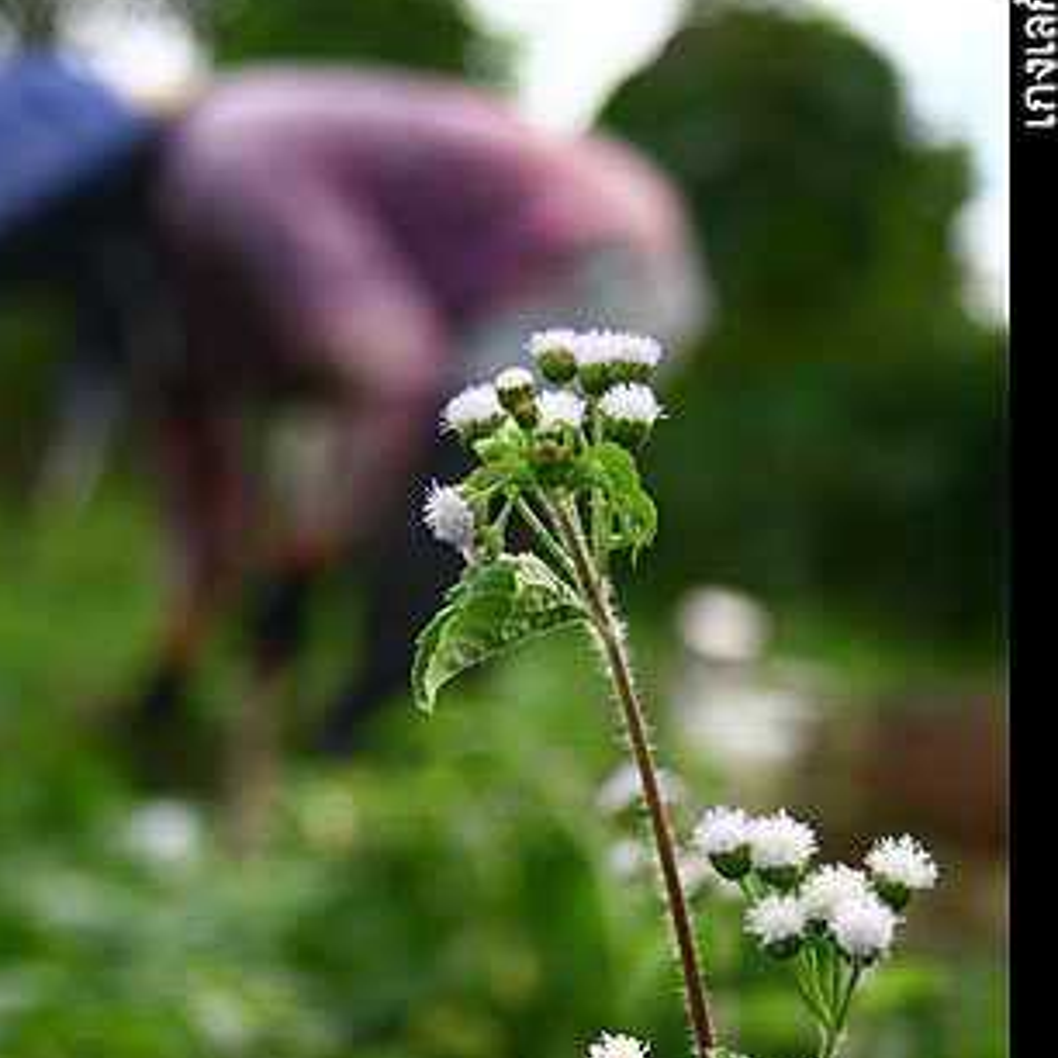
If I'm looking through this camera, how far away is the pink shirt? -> approximately 9.1 feet
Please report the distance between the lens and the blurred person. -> approximately 9.3 feet
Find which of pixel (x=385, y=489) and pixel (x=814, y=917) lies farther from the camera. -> pixel (x=385, y=489)
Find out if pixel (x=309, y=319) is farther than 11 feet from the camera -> no
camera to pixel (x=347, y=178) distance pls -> approximately 9.5 feet
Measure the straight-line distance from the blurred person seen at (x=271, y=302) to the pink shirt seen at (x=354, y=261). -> approximately 0.3 feet
